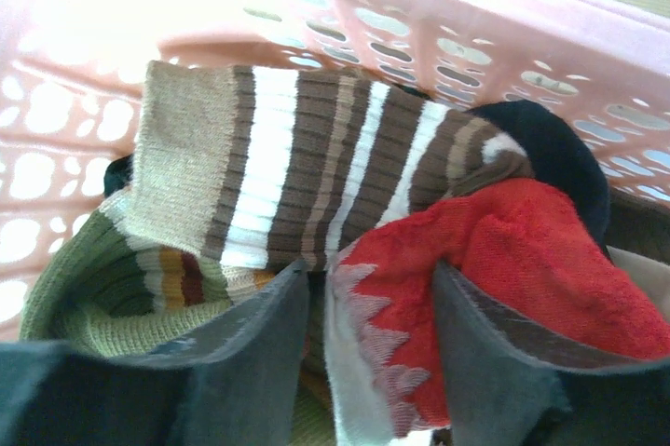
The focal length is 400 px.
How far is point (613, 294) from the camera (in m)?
0.098
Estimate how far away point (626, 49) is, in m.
0.076
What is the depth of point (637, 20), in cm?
7.2
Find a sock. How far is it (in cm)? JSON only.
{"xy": [247, 128], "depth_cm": 13.2}
